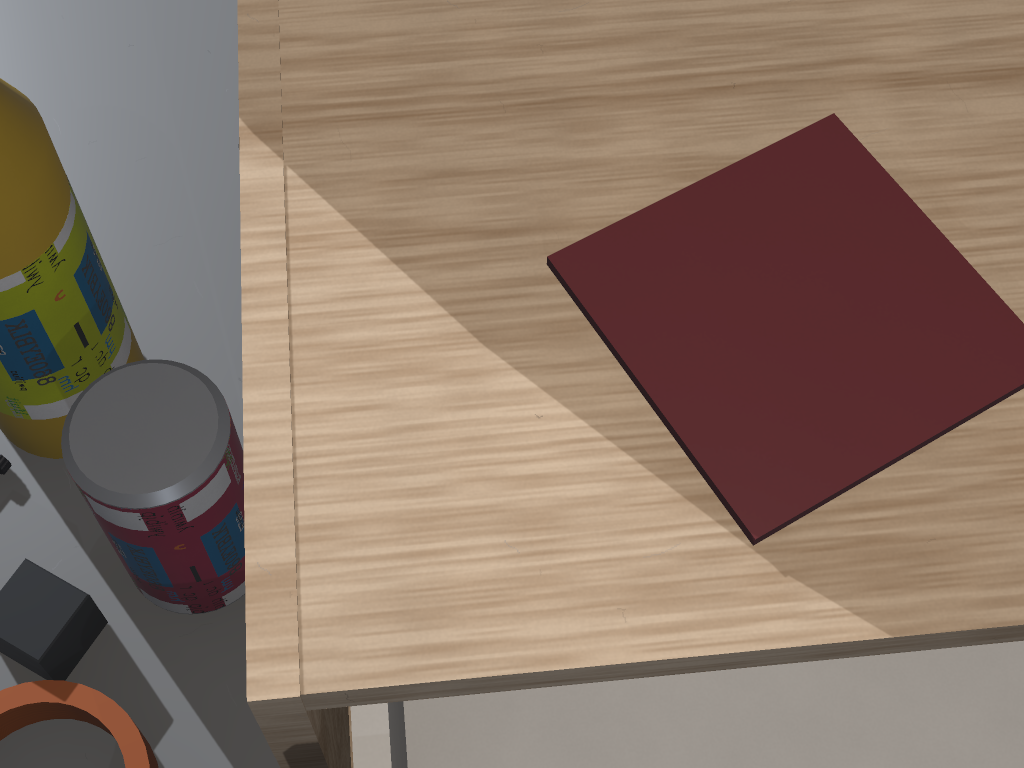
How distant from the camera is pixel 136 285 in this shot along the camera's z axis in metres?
0.758

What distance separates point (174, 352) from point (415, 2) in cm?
39.6

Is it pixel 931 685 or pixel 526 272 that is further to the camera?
pixel 931 685

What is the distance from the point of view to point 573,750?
15.61 inches

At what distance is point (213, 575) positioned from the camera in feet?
2.090

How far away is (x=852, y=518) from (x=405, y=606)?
3.70 inches

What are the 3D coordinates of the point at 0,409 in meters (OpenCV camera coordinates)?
(-0.232, 0.012, 0.673)

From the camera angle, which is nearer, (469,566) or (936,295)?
(469,566)

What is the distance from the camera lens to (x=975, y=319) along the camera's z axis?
328 mm

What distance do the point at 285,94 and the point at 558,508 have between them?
0.422 ft

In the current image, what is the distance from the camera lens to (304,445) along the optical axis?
316mm

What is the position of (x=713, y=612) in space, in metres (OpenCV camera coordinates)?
(0.040, 0.046, 0.298)

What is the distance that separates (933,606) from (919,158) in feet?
0.373

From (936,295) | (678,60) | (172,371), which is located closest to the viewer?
(936,295)

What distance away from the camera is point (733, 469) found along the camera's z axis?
1.016 ft

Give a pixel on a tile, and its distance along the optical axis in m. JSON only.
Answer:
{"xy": [795, 323], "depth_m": 0.327}

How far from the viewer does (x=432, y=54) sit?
1.212ft

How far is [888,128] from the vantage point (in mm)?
358
